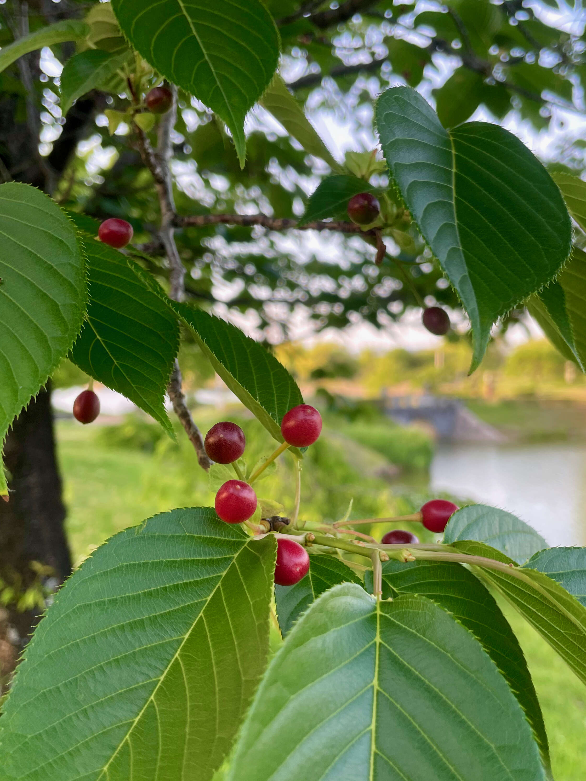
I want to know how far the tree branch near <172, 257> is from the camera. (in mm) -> 239 mm
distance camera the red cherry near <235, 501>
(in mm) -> 153 mm
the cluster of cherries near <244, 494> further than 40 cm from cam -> No
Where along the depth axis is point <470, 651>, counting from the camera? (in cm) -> 13.2 cm
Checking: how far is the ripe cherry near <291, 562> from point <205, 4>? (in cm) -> 13.2 cm
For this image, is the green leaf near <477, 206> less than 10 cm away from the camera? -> No
